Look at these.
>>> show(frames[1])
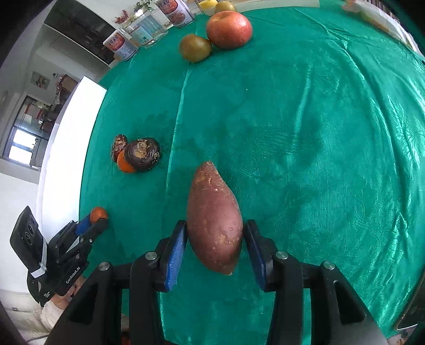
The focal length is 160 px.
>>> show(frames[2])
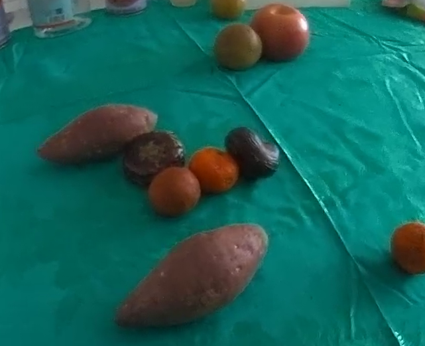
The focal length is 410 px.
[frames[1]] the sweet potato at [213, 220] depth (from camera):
10 cm.
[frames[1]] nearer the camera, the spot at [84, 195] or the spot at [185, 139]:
The spot at [185, 139].
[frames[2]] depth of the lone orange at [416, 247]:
22 cm.
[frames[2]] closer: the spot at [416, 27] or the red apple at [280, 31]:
The red apple at [280, 31].
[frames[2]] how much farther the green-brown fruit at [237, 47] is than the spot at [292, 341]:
21 cm.
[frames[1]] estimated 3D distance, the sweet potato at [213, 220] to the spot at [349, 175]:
11 cm.
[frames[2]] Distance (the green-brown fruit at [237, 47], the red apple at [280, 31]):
5 cm.
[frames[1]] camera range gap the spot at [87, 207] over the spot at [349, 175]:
15 cm.
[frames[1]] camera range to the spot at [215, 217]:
10 cm.
